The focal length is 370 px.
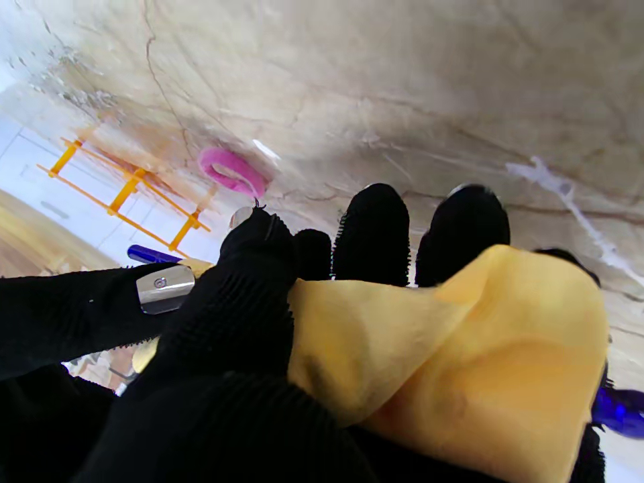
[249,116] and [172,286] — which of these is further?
[249,116]

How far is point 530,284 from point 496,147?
3.0 cm

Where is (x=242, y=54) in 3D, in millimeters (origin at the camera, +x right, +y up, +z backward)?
(-21, 49, -98)

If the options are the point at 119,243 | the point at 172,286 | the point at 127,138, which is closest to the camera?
the point at 172,286

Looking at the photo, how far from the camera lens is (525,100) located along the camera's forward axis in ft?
0.201

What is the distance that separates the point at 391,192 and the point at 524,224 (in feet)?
0.118

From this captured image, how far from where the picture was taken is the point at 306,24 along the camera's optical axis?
0.249 ft

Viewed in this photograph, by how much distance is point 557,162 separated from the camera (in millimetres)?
69

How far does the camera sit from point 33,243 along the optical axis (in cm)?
78.9

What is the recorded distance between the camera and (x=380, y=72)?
0.075 metres

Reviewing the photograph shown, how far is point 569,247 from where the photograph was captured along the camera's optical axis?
3.52 inches

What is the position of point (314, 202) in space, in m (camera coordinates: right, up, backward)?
(-0.003, 0.018, -0.171)

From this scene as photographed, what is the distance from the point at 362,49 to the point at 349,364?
61mm

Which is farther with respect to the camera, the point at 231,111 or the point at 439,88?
the point at 231,111

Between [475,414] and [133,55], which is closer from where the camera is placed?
[475,414]

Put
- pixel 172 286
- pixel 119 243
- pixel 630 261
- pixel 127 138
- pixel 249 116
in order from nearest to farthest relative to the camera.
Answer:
pixel 630 261 → pixel 172 286 → pixel 249 116 → pixel 127 138 → pixel 119 243

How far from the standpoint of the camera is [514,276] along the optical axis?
0.203 ft

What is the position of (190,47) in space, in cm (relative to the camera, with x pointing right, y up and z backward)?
(-3.8, 5.6, -11.0)

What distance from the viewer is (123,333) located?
100 mm

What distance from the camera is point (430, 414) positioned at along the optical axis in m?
0.061

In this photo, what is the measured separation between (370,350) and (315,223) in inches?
5.46

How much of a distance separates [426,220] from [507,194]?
0.037 metres

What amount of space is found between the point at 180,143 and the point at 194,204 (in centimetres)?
20.4
